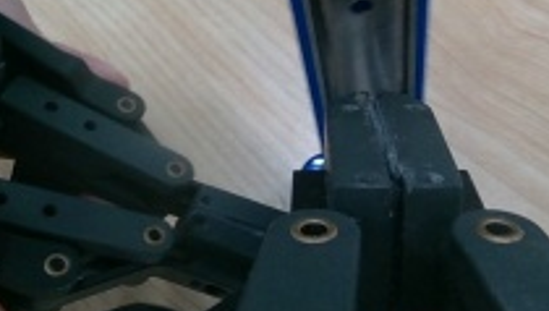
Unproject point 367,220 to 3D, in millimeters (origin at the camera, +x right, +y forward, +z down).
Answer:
(13, 79, 9)

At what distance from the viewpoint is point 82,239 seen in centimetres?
12.8

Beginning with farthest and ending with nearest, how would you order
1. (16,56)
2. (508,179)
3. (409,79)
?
1. (508,179)
2. (16,56)
3. (409,79)

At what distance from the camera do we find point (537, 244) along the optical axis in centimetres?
6.7

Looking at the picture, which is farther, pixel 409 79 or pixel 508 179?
pixel 508 179

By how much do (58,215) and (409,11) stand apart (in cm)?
8.6

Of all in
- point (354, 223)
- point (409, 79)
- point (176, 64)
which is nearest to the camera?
point (354, 223)

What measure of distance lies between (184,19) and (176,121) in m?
0.057

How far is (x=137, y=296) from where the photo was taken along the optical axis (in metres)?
0.189

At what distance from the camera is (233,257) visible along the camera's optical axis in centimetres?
14.3

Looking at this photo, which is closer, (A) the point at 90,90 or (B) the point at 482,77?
(A) the point at 90,90

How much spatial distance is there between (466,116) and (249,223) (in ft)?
0.323

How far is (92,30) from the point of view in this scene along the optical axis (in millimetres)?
261

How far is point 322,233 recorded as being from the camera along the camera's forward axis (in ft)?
0.235

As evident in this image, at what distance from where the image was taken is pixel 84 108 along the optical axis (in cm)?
14.6

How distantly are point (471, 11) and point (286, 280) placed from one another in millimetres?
199

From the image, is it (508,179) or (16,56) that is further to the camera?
(508,179)

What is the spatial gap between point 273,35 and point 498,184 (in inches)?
4.38

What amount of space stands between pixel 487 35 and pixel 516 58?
1.6 centimetres

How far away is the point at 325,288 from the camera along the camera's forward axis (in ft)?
0.201

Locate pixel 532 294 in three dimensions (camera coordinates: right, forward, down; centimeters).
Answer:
(2.7, 5.9, 1.5)

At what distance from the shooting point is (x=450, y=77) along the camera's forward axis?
0.697 feet

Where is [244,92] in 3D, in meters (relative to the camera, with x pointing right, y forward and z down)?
(-0.011, 0.226, -0.025)
